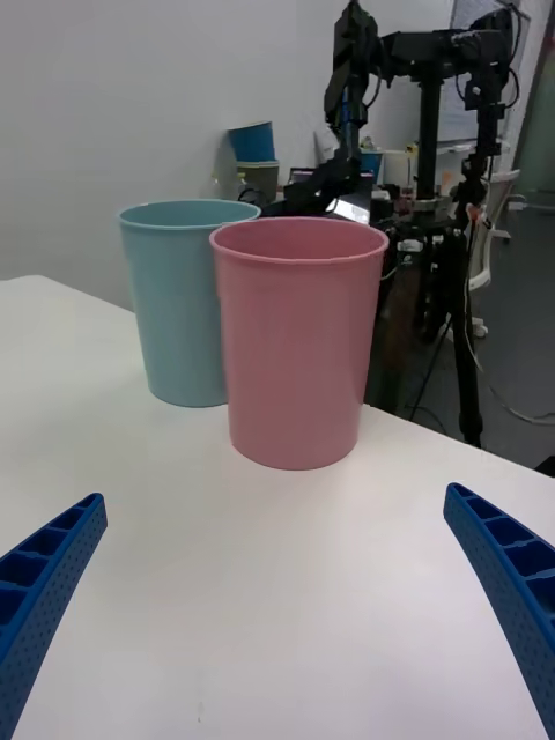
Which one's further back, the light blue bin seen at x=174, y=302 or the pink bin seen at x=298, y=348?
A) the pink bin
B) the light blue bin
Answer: B
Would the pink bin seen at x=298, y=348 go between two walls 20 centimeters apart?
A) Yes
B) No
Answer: A
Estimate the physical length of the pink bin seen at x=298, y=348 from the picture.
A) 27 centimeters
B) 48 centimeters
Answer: A
